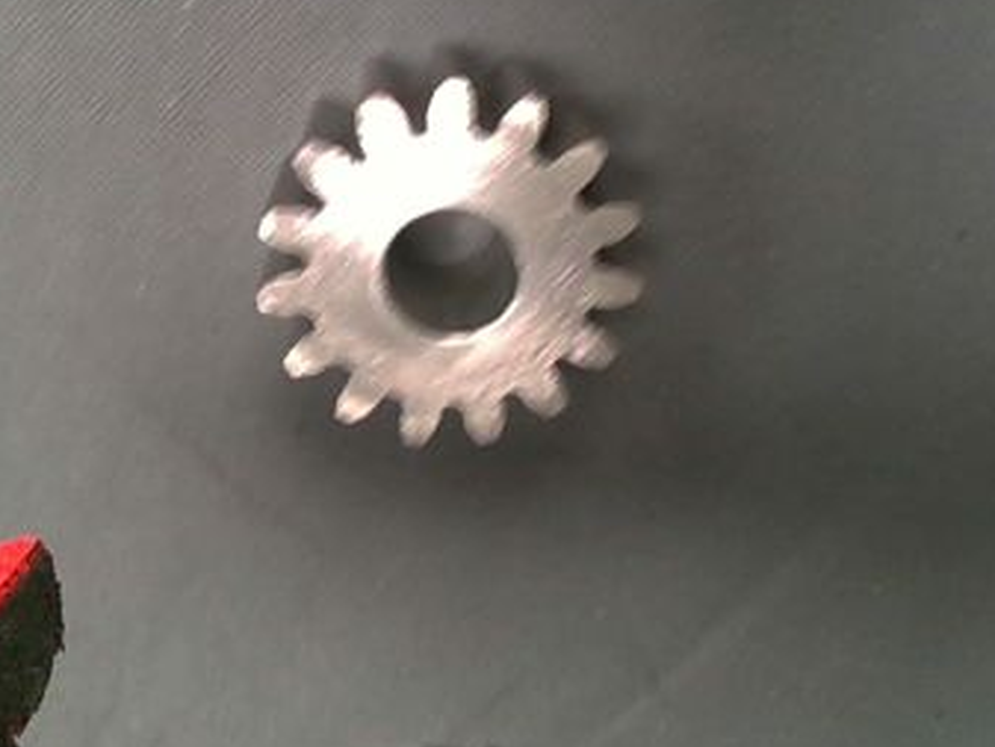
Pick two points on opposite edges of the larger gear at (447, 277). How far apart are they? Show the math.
Actual size ≈ 3.7 cm
Endpoints: (440, 84), (453, 409)
Size in the image = √((453 − 440)² + (409 − 84)²) = 325 px
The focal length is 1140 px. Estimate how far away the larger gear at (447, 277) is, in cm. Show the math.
Distance from the camera = focal length × actual size / size in the image = 1140 × 3.7 / 325 = 13.0 cm
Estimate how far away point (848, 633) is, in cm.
17.6
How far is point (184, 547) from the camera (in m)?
0.16
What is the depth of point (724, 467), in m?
0.16
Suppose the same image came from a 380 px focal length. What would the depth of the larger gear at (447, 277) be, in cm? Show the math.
Distance from the camera = focal length × actual size / size in the image = 380 × 3.7 / 325 = 4.3 cm
